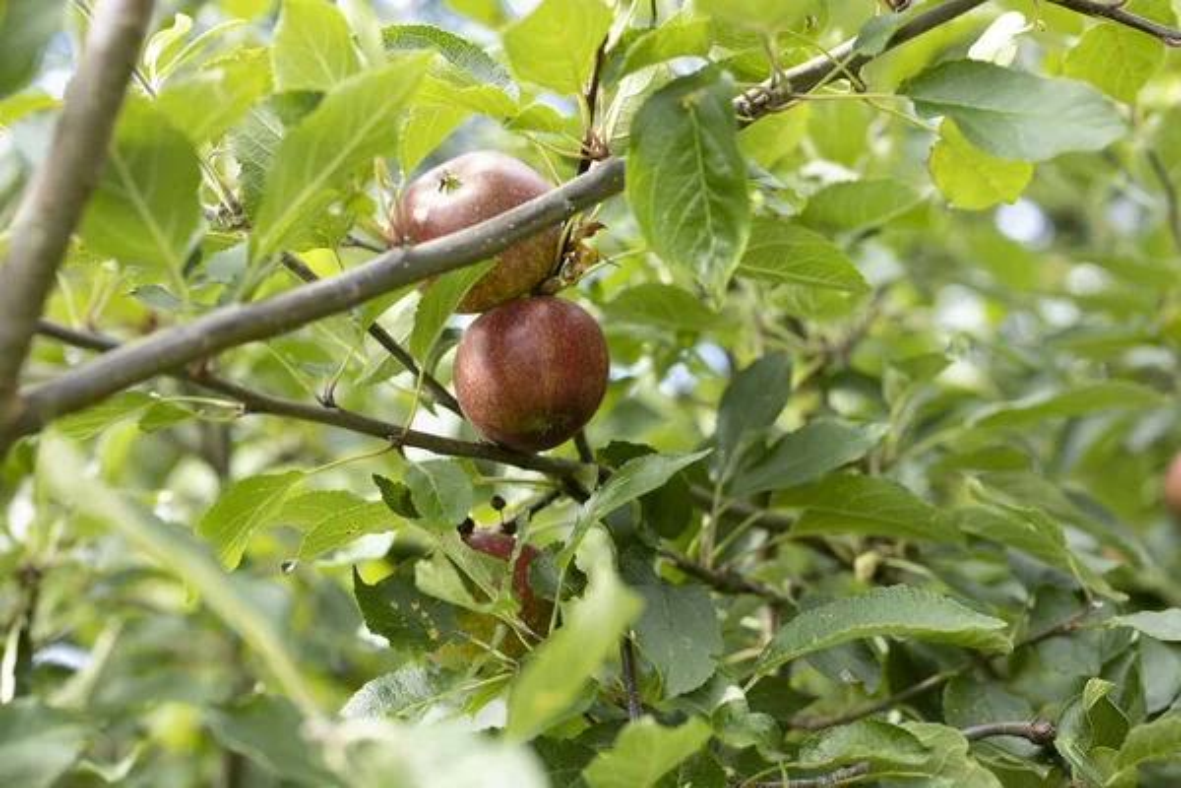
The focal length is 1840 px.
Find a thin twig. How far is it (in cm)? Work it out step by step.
Position in the image: (329, 412)
Edge pixels: (38, 329), (573, 471)
Size in the image = √((573 - 38)² + (471 - 329)²) = 554 px
Actual size ≈ 22.9 cm
Distance = focal length × actual size / size in the image = 1840 × 22.9 / 554 = 76.1 cm
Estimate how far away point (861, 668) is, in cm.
86.8
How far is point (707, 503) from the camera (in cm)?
95.6
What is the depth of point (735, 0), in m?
0.715
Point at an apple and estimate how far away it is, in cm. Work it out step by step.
Position in the image: (475, 205)
Edge pixels: (434, 168), (538, 282)
Size in the image = √((538 - 434)² + (282 - 168)²) = 154 px
Actual size ≈ 6.9 cm
Distance = focal length × actual size / size in the image = 1840 × 6.9 / 154 = 82.4 cm
